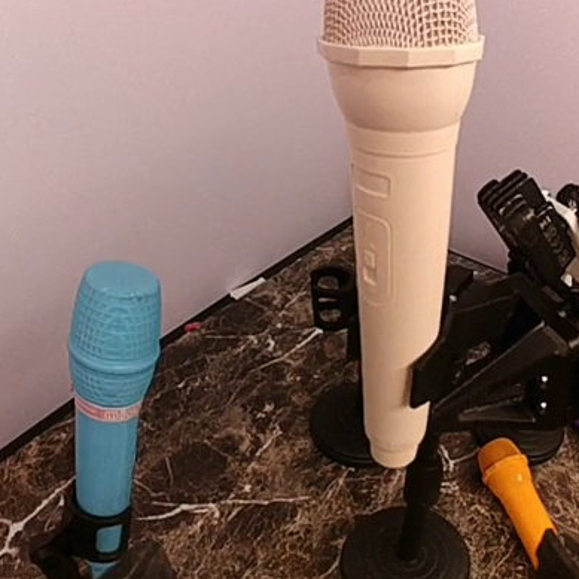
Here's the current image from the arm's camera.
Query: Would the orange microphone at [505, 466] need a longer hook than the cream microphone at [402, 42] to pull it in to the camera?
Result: yes
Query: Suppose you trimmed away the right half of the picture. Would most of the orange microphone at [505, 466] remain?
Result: no
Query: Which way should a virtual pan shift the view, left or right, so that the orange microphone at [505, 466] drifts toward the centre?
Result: right
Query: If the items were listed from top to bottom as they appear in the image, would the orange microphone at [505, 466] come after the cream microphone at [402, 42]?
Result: yes
